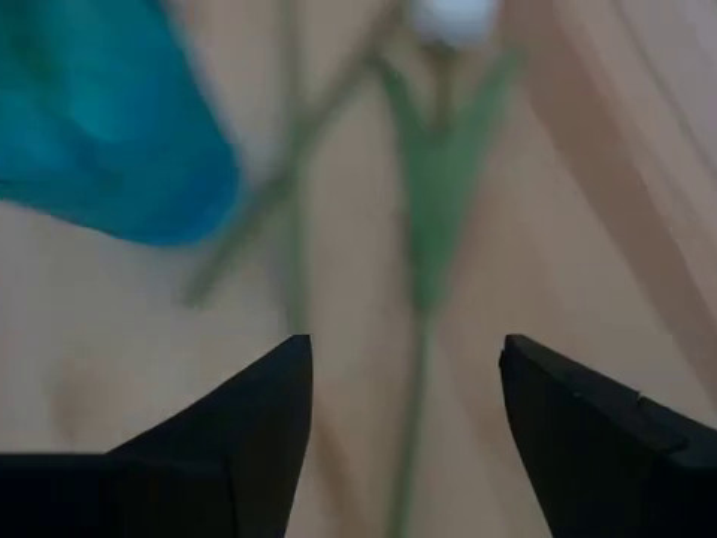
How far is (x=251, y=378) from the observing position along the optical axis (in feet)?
0.261

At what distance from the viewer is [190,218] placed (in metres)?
0.164

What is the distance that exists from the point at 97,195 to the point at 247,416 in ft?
0.282

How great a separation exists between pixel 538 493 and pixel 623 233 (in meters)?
0.115

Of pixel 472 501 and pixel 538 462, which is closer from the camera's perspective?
pixel 538 462

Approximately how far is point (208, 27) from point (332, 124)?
6.8 cm

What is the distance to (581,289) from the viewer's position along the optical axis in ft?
0.547

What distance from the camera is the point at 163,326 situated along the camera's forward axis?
174mm

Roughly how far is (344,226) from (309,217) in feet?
0.043

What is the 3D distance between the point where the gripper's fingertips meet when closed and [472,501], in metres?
0.077

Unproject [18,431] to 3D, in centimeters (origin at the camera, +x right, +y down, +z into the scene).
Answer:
(-11.9, 5.7, 17.0)

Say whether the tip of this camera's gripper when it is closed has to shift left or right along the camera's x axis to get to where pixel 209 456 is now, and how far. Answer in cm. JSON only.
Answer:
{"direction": "left", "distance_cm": 3.0}

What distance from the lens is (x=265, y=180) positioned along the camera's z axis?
0.183 m

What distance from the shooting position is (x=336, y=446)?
6.37 inches

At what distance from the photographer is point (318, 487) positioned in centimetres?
15.9

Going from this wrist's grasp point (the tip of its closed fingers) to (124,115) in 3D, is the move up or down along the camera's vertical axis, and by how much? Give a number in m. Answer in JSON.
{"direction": "up", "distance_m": 0.055}

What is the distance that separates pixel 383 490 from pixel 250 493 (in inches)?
4.11

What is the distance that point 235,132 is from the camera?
18.8 centimetres

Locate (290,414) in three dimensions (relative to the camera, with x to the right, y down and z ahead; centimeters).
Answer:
(-1.2, 2.5, 8.4)

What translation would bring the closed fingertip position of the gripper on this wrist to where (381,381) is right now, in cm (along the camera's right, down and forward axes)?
(-0.4, 1.9, 5.6)

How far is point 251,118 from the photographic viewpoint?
0.189 metres

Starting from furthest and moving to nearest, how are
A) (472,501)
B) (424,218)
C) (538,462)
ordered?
(424,218), (472,501), (538,462)

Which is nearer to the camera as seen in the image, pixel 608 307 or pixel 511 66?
pixel 608 307

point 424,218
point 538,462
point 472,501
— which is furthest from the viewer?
point 424,218

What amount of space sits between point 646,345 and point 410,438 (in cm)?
8.6

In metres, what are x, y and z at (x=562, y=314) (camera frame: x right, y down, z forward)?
(0.070, 0.016, 0.166)
